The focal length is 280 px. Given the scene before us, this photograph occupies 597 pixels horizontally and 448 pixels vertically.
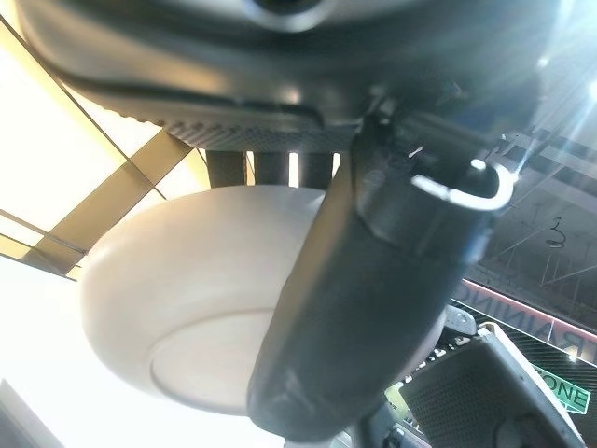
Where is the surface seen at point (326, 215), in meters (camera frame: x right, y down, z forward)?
(0.003, -0.004, 0.063)

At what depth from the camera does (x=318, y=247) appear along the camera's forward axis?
0.064 meters

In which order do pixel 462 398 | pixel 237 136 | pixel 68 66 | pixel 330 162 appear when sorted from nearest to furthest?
pixel 68 66 → pixel 237 136 → pixel 330 162 → pixel 462 398

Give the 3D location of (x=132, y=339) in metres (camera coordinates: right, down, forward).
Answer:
(-0.062, 0.036, 0.098)

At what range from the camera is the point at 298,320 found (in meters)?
0.068

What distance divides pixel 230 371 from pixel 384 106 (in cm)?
10.0

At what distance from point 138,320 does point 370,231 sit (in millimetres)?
83

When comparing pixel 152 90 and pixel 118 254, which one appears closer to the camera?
pixel 152 90

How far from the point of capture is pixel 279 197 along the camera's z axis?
10.1 centimetres

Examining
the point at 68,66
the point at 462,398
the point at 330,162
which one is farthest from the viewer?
the point at 462,398

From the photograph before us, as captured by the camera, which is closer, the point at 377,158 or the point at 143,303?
the point at 377,158

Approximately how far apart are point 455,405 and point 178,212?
20.8 cm

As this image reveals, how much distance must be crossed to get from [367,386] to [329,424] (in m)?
0.018

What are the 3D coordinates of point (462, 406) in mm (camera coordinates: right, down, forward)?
(99, 112, 184)

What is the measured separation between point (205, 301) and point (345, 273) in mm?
51

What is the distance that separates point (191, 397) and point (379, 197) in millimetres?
110

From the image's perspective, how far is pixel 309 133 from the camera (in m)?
0.068

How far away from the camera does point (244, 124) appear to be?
0.065m

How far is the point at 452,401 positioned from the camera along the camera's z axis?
0.189 metres

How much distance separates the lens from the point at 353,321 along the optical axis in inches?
2.55

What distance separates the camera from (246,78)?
52 mm

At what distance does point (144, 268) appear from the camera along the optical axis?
0.091m

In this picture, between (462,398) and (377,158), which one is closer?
(377,158)
